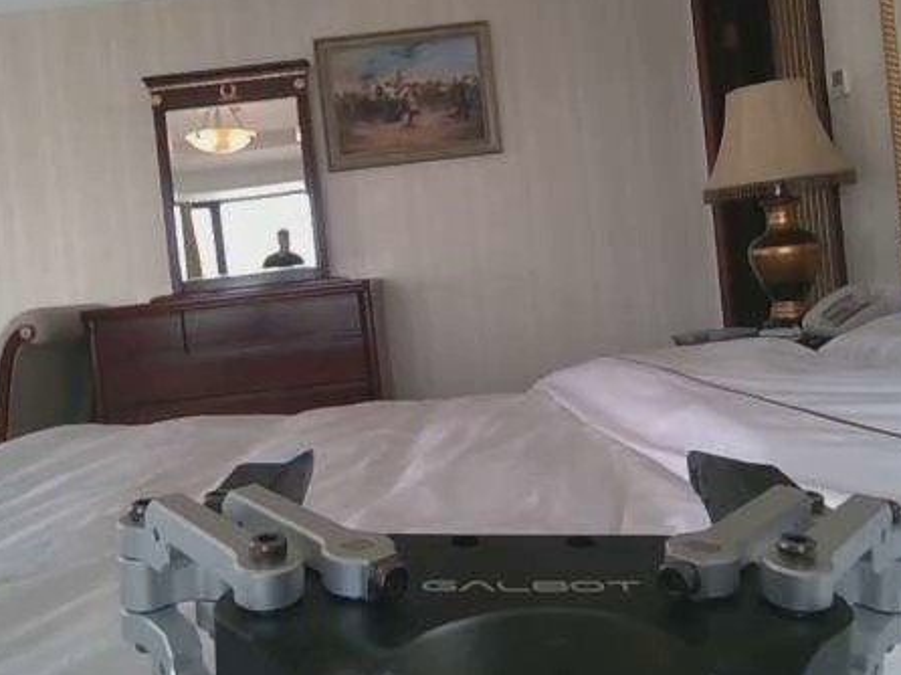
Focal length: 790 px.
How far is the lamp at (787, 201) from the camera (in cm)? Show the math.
True span ~ 56.9 cm
Edge pixels: (733, 92), (819, 264)
Span in the image = sqrt((819 - 733)**2 + (264 - 92)**2) = 192 px
Distance from the camera = focal length * true span / span in the image = 790 * 56.9 / 192 = 234.1 cm
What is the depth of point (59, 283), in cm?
358.0
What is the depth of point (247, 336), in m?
3.135
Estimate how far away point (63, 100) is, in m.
3.570
